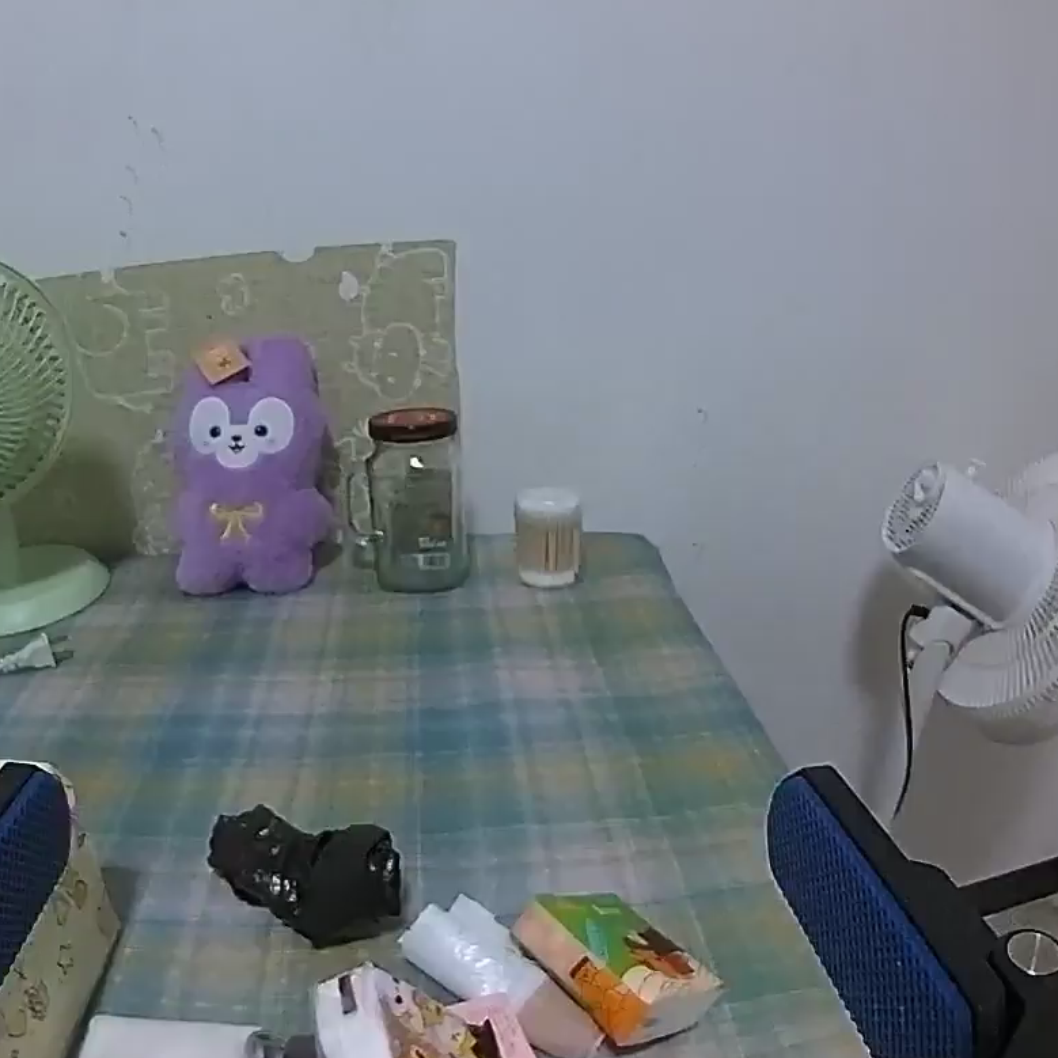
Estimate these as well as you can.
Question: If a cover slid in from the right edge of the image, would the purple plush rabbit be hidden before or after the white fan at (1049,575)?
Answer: after

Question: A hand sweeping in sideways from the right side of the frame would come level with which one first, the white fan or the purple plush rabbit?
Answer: the white fan

